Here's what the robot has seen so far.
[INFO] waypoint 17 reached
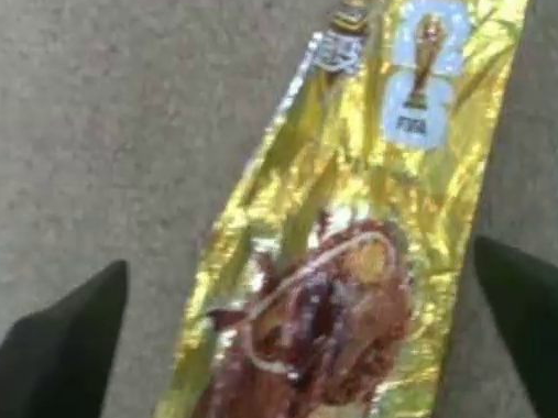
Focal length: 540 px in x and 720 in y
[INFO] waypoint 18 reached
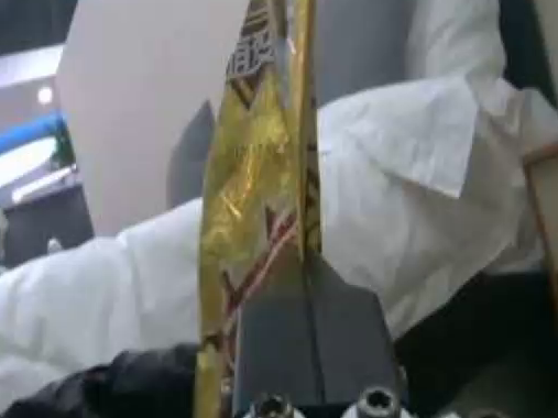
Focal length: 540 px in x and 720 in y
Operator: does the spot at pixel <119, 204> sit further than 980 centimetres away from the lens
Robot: nope
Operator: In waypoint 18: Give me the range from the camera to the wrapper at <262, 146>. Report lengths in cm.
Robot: Depth: 14.2 centimetres.
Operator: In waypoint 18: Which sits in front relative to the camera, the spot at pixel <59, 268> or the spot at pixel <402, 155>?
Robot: Looks like the spot at pixel <59, 268>.
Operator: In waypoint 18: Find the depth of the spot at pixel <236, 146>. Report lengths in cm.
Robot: The spot at pixel <236, 146> sits about 14.8 centimetres away.
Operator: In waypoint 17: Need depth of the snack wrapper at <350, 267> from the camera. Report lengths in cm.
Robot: It's about 14.4 centimetres away.
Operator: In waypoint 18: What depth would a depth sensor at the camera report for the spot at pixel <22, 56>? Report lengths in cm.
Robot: 541.1 centimetres, roughly.
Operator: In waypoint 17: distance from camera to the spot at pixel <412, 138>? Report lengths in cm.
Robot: Roughly 14.8 centimetres.
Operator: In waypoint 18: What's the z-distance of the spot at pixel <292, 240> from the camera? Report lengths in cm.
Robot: Depth: 13.3 centimetres.
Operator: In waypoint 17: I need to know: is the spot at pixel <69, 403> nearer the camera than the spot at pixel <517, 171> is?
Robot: yep
